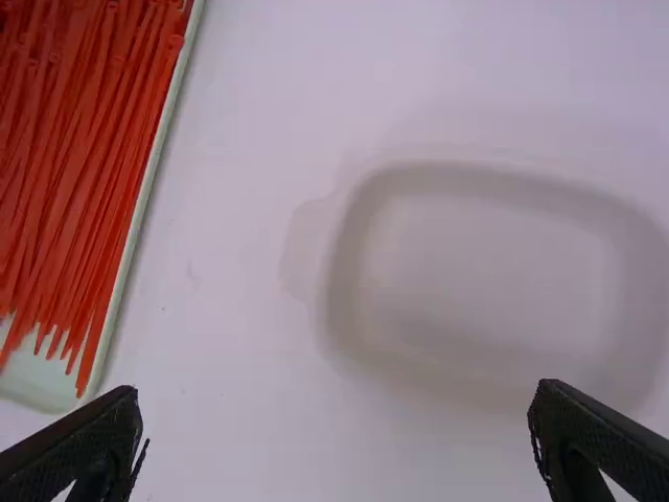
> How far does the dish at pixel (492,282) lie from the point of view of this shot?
0.260 m
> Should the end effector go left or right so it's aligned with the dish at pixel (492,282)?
right
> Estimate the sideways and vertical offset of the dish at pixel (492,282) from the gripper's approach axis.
0.098 m to the right, then 0.056 m down
